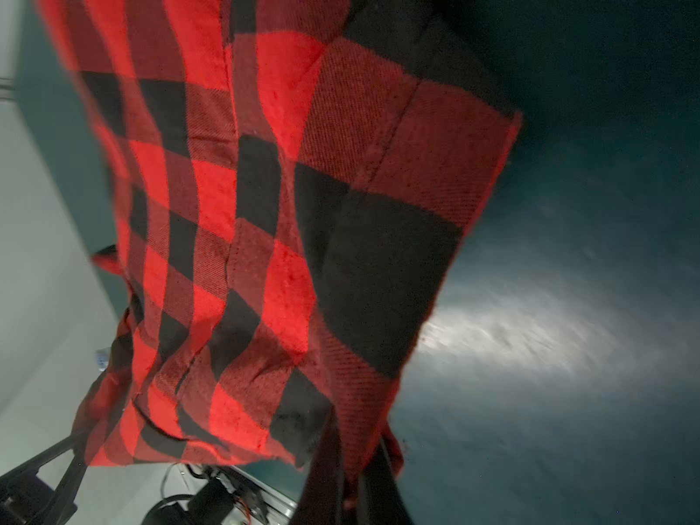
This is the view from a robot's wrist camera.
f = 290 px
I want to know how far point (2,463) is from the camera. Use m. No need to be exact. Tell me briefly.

It's about 0.53 m away.

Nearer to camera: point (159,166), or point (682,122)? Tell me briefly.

That would be point (682,122).

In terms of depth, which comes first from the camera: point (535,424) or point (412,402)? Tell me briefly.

Going with point (535,424).

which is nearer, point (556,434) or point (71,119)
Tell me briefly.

Point (556,434), it seems.

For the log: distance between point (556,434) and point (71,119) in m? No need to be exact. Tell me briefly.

Straight line: 0.67 m.

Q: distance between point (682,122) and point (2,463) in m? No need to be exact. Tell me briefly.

Around 0.96 m.

